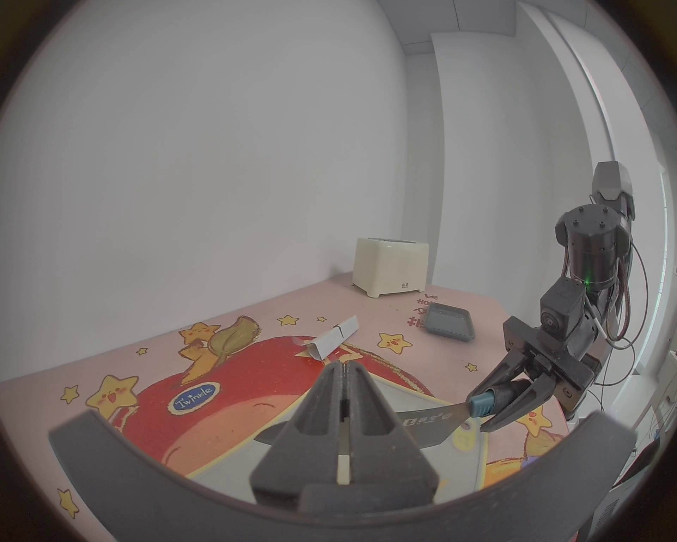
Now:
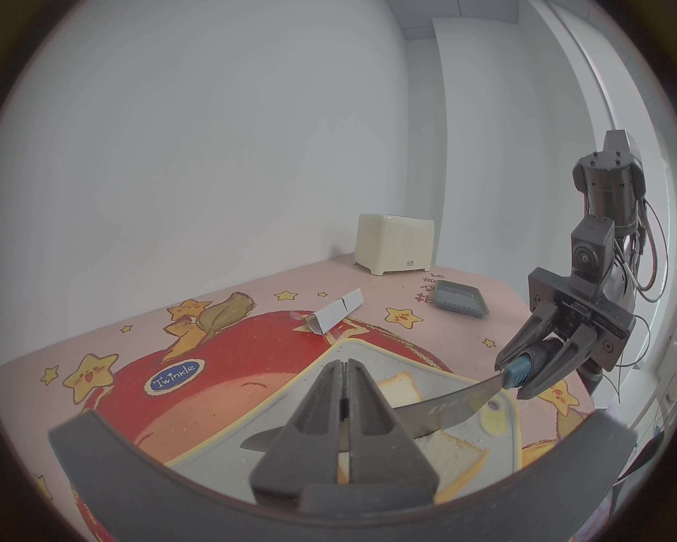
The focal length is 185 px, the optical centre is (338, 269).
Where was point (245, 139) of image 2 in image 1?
[250, 171]
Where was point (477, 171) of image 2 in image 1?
[473, 190]
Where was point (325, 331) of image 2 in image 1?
[323, 357]
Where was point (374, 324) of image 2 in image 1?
[368, 350]
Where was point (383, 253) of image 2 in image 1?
[379, 276]
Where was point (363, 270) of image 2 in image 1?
[360, 292]
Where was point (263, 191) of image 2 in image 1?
[267, 220]
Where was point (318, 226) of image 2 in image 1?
[318, 249]
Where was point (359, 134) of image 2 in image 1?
[358, 156]
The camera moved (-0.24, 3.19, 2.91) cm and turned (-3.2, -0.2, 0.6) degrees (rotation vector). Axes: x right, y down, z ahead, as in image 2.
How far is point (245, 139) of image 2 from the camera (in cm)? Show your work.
In image 1: (250, 171)
Lens distortion: too large to triangulate
Estimated depth ≈ 27.5 cm
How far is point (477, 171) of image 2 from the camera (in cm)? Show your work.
In image 1: (473, 190)
Lens distortion: too large to triangulate
Estimated depth ≈ 69.1 cm
